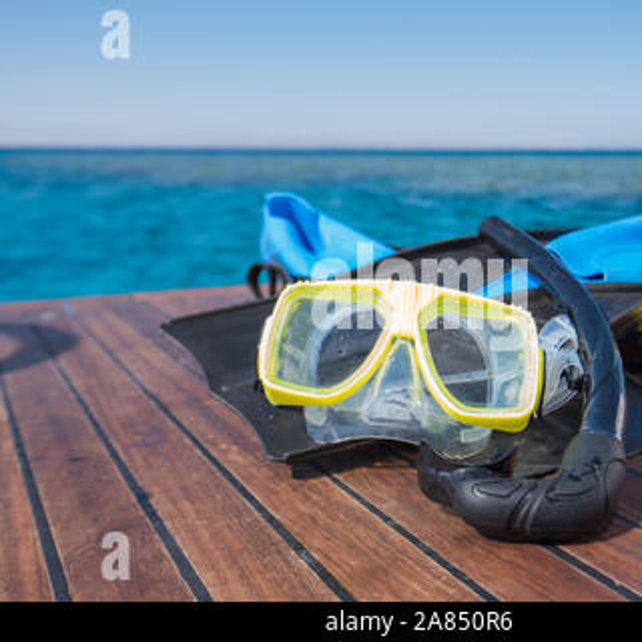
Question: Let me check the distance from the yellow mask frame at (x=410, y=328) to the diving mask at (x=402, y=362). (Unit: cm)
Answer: 2.9 centimeters

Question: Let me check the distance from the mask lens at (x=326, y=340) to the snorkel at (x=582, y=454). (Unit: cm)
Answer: 19.1 centimeters

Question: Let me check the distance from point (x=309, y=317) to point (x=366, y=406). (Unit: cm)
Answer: 6.8 centimeters

